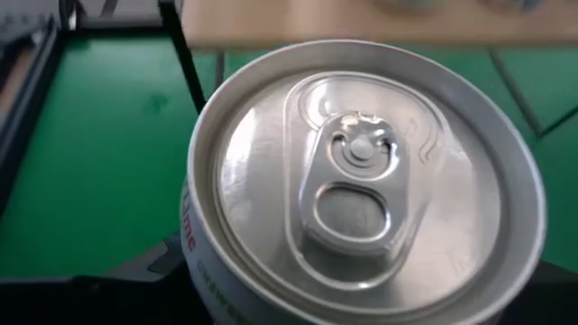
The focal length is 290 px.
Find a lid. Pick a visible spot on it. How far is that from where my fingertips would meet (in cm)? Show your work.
Where the fingertips would meet: at (318, 216), depth ≈ 11.0 cm
Lid: at (356, 181), depth ≈ 6.7 cm
Forward = object depth − fingertip depth = 6.7 − 11.0 = -4.3 cm
Right of the fingertips ≈ 0.5 cm
Down from the fingertips ≈ -1.5 cm
Straight-line distance = √(forward² + right² + down²) = √((-4.3)² + 0.5² + (-1.5)²) = 4.6 cm
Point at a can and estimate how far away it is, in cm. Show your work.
Pixel: (364, 201)
Opposite edges: (185, 181), (540, 181)
Span in pixels = 540 − 185 = 355 px
Real span ≈ 8.1 cm
Distance = focal length × real span / span in pixels = 290 × 8.1 / 355 = 6.6 cm
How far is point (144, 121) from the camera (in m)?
0.36
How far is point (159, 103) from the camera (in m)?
0.37
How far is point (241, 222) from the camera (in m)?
0.06
